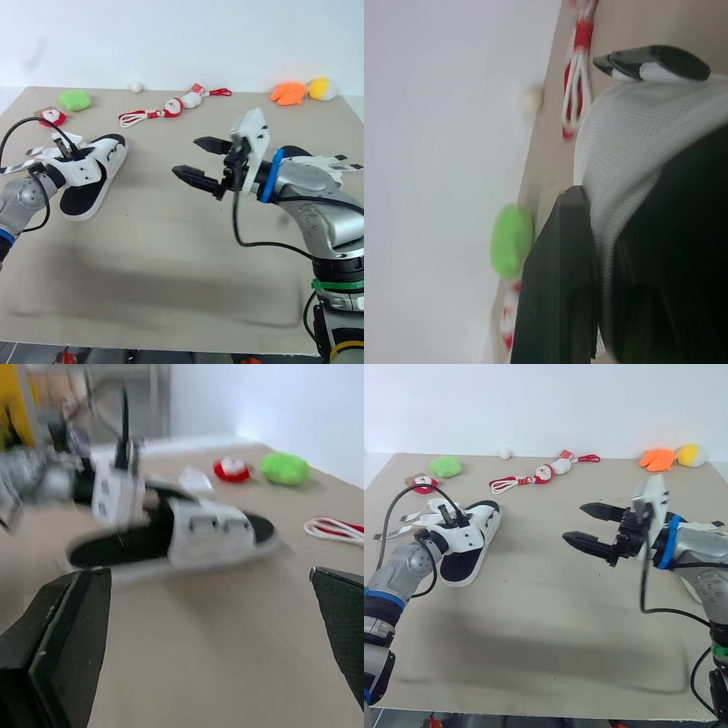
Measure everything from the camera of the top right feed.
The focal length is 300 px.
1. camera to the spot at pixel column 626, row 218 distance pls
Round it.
6 centimeters
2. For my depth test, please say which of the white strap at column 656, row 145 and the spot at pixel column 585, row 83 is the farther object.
the spot at pixel column 585, row 83
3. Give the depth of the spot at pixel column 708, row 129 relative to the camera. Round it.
6 centimeters
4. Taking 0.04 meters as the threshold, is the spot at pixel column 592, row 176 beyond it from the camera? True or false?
true
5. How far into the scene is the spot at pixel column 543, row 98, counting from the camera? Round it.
56 centimeters
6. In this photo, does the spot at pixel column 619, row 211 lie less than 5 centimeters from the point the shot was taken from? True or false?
false
